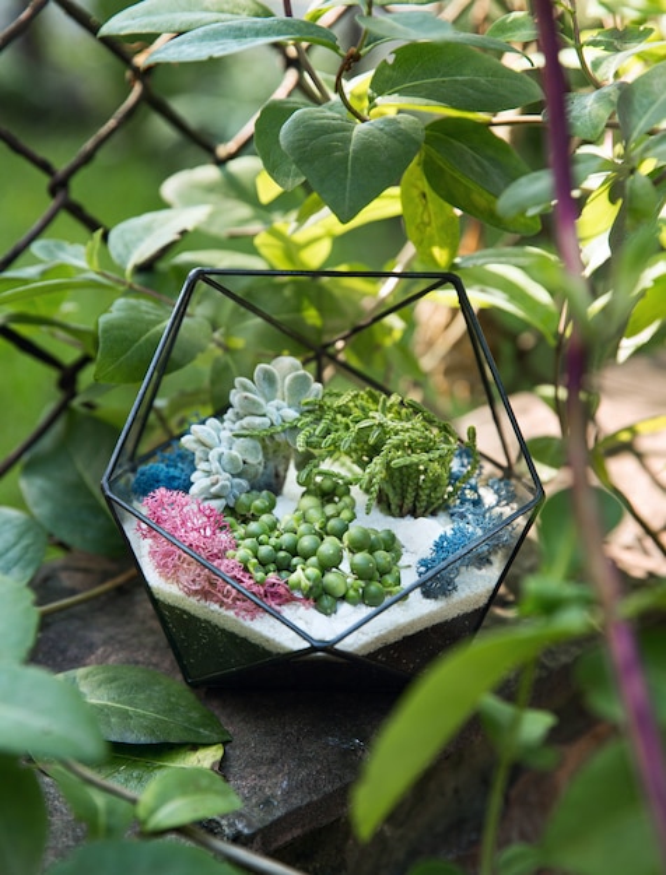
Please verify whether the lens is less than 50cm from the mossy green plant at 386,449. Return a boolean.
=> False
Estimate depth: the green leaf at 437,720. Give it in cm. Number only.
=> 42.9
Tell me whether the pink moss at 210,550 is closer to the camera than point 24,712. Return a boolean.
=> False
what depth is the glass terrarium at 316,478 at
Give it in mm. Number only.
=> 644
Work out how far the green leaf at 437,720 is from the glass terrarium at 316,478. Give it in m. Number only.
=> 0.228
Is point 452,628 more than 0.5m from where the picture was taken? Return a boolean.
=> True
